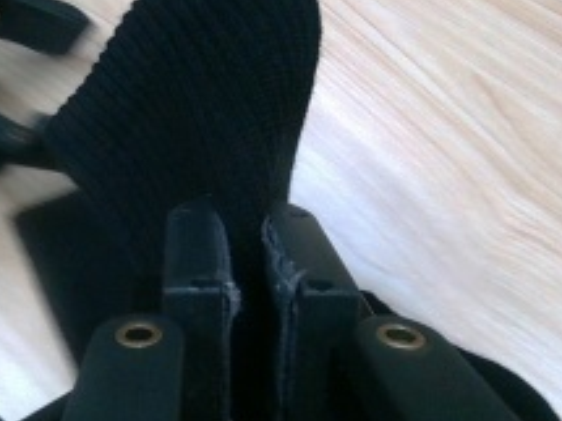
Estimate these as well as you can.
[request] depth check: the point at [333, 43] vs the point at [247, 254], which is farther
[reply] the point at [333, 43]
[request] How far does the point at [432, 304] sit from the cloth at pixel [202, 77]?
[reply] 14.9 cm
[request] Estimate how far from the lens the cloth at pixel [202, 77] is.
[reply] 10.5 cm
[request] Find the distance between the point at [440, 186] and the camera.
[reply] 24.3 cm
